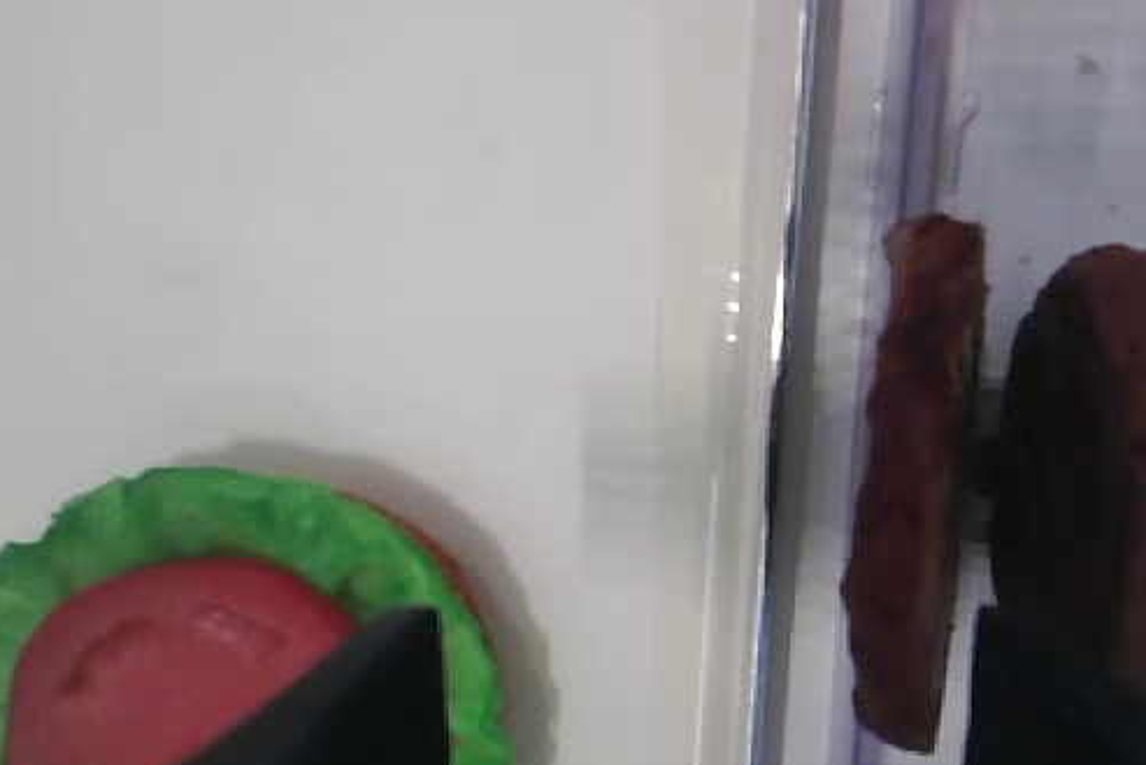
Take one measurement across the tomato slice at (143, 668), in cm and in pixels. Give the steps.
Real size ~ 7.0 cm
Edges: (2, 763), (288, 572)
Size in pixels = sqrt((288 - 2)**2 + (763 - 572)**2) = 344 px
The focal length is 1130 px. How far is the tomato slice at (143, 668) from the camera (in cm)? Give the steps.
Depth = focal length * real size / size in pixels = 1130 * 7.0 / 344 = 23.0 cm
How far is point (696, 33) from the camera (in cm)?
23.5
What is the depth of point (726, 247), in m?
0.24
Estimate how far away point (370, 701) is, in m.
0.10
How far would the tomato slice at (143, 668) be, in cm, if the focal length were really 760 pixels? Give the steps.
Depth = focal length * real size / size in pixels = 760 * 7.0 / 344 = 15.5 cm
